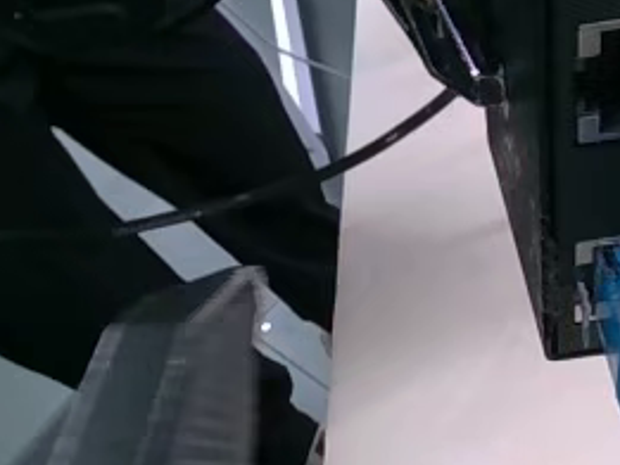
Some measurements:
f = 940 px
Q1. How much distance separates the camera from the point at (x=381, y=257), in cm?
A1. About 33.4 centimetres from the camera.

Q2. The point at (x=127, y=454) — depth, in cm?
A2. Somewhere near 6.8 centimetres.

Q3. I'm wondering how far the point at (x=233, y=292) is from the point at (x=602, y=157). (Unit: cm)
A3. Roughly 4.3 centimetres.

